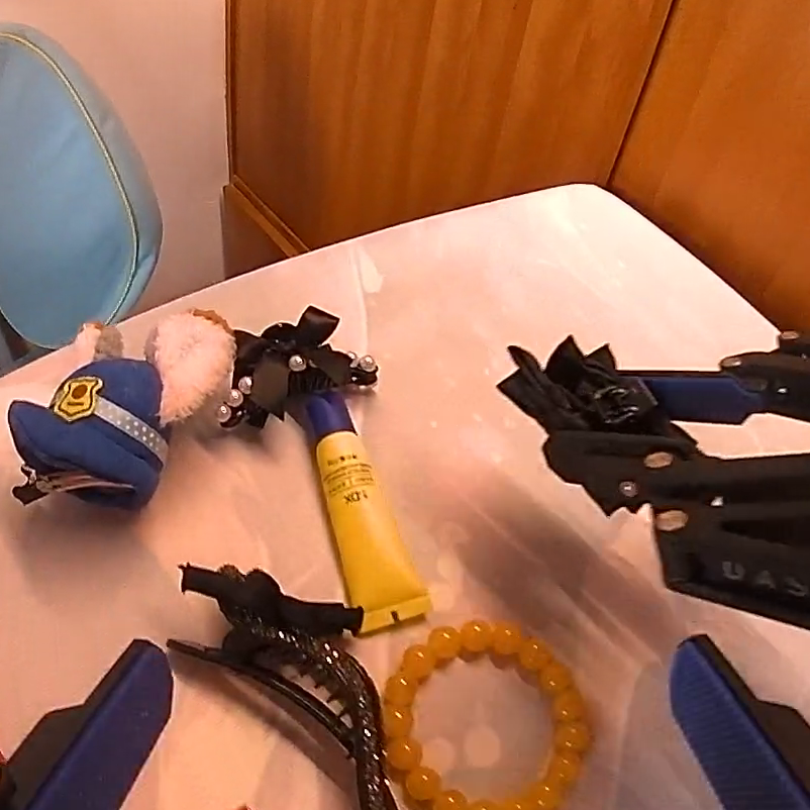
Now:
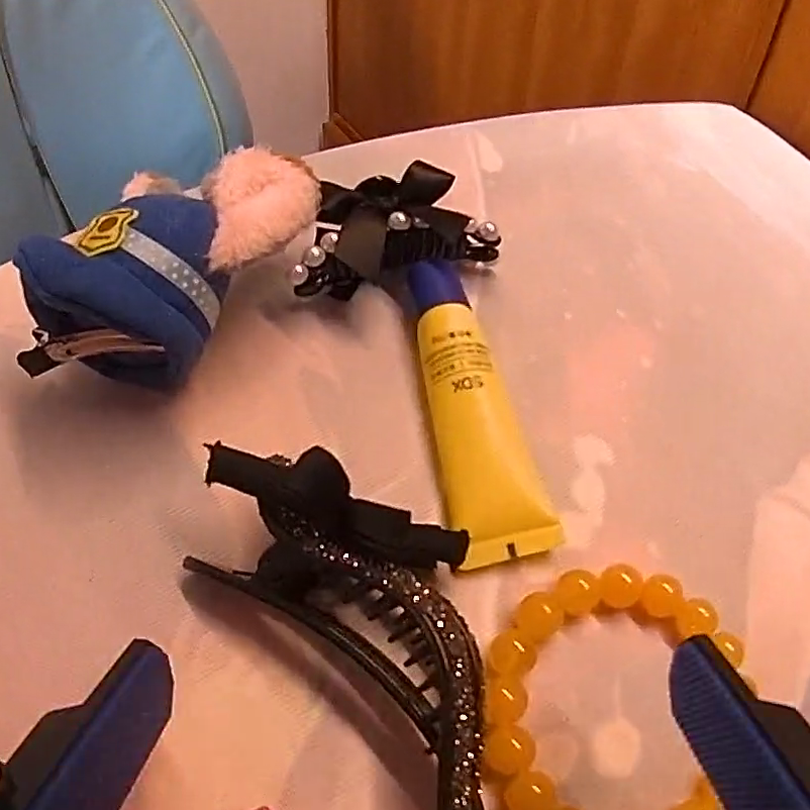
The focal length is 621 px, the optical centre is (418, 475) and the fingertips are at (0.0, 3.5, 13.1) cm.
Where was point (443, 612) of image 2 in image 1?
[349, 665]
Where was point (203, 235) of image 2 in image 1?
[153, 398]
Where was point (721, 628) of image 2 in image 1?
[556, 660]
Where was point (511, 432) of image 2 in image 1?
[391, 530]
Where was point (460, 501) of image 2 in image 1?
[356, 584]
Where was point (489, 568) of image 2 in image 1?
[380, 629]
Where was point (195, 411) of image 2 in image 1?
[157, 525]
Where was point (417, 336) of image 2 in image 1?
[316, 457]
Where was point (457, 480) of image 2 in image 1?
[353, 569]
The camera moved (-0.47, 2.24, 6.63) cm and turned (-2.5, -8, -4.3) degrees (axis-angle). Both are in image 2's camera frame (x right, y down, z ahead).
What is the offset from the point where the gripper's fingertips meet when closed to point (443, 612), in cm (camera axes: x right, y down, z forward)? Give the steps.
Same point in image 1: (349, 665)
Lens distortion: too large to triangulate
Depth by eye ≈ 13.2 cm
Right of the camera = (x - centre x) * depth / focal length = (443 - 418) * 13.2 / 621 = 0.5 cm
Down from the camera = (y - centre y) * depth / focal length = (612 - 475) * 13.2 / 621 = 2.9 cm
Offset = (right, down, depth) - fingertips = (0.5, 2.9, 13.2) - (0.0, 3.5, 13.1) = (0.5, -0.6, 0.1) cm
Between the fingers? yes
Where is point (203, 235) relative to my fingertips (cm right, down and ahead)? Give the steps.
Same point in image 1: (153, 398)
Lens distortion: too large to triangulate
Depth by eye ≈ 15.5 cm
Right of the camera ≈ -5.9 cm
Down from the camera ≈ -6.6 cm
Offset = (right, down, depth) - fingertips = (-5.9, -6.6, 15.5) - (0.0, 3.5, 13.1) = (-5.9, -10.1, 2.4) cm
Between the fingers? no
